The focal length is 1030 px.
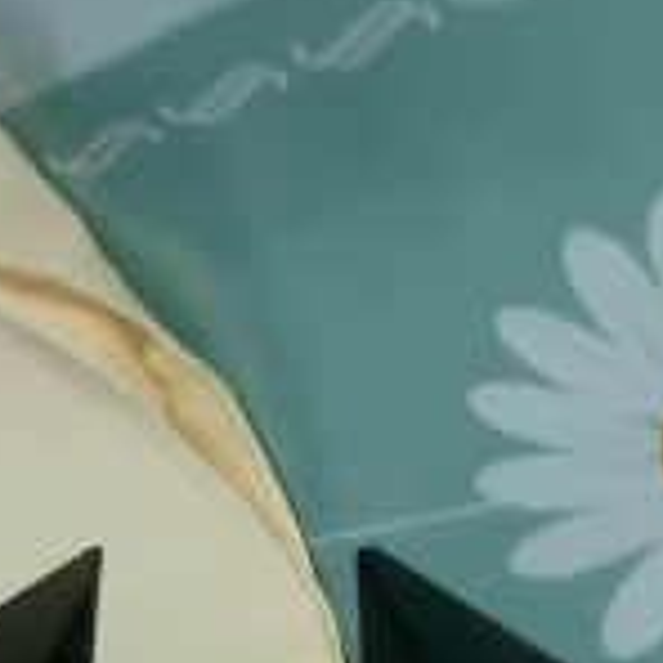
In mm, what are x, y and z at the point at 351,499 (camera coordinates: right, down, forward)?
(5, 44, 269)

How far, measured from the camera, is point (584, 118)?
0.738 ft

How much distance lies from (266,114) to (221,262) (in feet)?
0.129

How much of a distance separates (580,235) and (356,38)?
0.217ft

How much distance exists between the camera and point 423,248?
0.244 meters

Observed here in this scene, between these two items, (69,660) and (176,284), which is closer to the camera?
(69,660)

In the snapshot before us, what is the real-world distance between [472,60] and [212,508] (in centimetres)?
13.8

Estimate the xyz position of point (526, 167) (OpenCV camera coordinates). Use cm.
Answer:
(4.2, -3.5, 23.1)

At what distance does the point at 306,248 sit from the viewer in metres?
0.253

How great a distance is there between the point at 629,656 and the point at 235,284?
134mm

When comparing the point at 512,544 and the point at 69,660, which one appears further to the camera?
the point at 512,544

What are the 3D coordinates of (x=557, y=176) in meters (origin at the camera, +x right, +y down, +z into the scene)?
(0.048, -0.033, 0.229)

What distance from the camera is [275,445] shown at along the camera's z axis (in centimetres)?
27.1

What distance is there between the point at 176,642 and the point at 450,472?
107 millimetres

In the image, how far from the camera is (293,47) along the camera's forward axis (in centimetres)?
24.1

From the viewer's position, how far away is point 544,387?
24.3 centimetres

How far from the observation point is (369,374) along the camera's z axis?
0.839 feet

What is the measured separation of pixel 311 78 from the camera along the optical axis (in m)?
0.241

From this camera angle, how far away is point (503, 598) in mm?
264

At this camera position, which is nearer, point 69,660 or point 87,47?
point 69,660

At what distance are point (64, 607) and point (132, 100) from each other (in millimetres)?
143
